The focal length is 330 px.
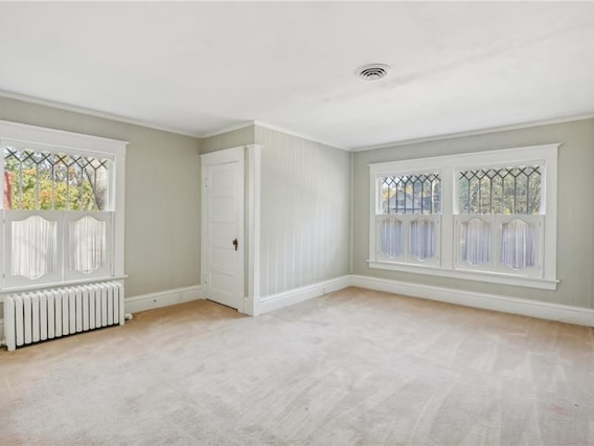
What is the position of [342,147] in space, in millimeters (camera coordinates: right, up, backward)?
(786, 1318, -5829)

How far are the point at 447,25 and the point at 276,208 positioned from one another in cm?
303

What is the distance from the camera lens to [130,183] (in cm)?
433

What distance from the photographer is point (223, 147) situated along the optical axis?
4.77m

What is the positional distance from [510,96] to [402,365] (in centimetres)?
283

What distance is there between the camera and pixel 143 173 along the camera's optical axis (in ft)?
14.7

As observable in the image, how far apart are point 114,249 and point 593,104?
224 inches

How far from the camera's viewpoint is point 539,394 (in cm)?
247

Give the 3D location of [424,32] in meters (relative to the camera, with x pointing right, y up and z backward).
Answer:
(0.83, 1.25, -2.21)

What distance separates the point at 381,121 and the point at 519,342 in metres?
2.91

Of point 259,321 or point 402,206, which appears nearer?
point 259,321

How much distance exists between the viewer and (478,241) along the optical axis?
481 cm

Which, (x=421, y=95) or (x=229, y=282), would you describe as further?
(x=229, y=282)

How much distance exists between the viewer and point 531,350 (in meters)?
3.27

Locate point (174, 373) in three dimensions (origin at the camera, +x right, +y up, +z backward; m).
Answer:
(-1.01, -1.23, -2.73)

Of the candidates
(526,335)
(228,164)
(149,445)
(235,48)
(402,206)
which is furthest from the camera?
(402,206)

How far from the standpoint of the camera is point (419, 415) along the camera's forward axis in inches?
87.0

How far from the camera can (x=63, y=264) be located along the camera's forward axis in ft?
12.3

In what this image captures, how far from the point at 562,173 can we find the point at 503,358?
2542 millimetres

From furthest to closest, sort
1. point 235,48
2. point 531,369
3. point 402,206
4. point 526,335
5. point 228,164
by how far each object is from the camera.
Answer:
point 402,206 > point 228,164 > point 526,335 > point 531,369 > point 235,48

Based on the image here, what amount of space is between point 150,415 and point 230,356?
0.96 m

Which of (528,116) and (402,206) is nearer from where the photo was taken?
(528,116)

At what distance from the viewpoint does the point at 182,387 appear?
2509 mm
